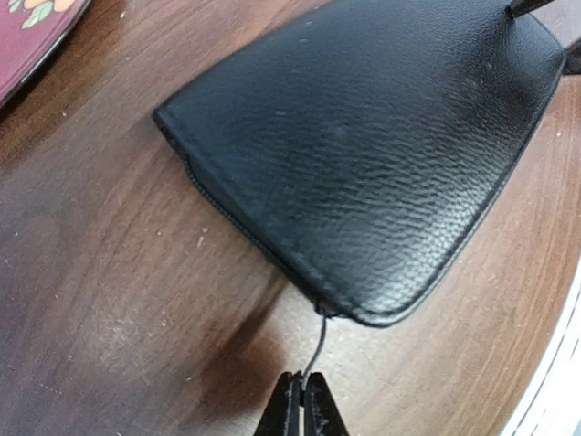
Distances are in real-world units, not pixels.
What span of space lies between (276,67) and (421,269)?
8.0cm

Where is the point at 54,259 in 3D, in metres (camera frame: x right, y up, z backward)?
(-0.092, -0.015, -0.095)

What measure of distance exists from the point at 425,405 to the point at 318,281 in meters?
0.103

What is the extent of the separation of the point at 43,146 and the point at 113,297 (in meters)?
0.070

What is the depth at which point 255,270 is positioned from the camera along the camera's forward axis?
11.2 centimetres

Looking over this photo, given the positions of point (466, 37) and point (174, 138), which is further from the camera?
point (466, 37)

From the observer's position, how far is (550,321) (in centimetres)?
14.8

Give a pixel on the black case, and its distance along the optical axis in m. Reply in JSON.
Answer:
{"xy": [364, 145], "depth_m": 0.092}

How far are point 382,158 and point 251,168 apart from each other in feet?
0.132

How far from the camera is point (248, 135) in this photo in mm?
90

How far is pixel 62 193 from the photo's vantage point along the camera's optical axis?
0.323 feet

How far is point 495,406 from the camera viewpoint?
13.2 cm

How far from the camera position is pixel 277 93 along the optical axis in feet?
0.307

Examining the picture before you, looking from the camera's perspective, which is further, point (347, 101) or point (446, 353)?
point (446, 353)

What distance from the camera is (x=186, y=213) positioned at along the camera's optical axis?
0.109 m

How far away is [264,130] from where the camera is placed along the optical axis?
0.090 meters

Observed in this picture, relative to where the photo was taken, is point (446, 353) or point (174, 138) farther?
point (446, 353)

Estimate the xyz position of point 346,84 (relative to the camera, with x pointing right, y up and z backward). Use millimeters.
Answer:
(19, 45, -97)
